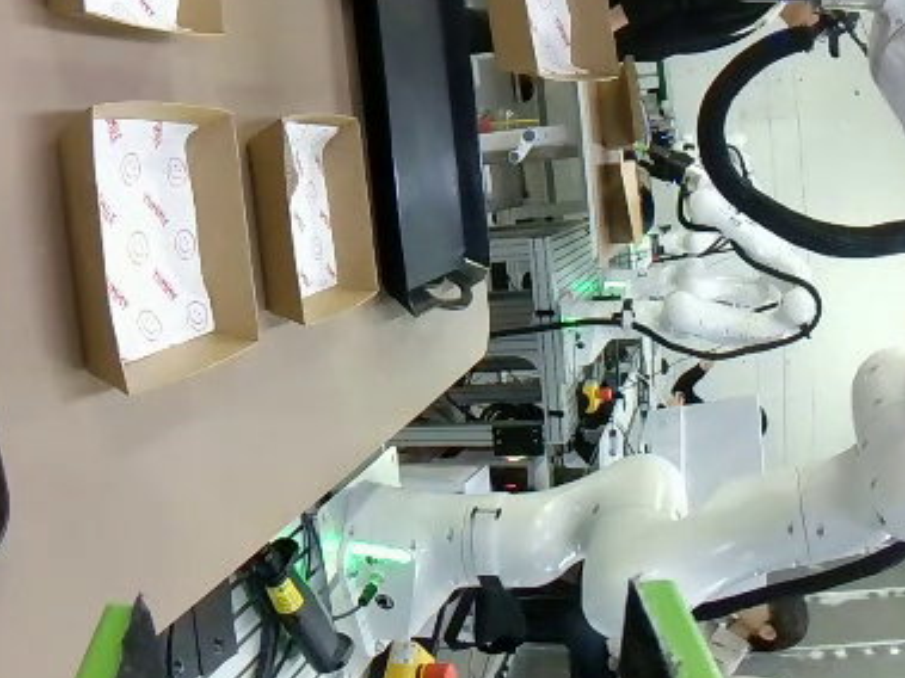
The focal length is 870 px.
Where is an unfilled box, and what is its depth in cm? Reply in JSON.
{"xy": [151, 168], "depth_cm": 47.5}
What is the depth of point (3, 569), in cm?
35.5
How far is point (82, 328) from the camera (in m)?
0.421
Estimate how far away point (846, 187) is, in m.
4.360
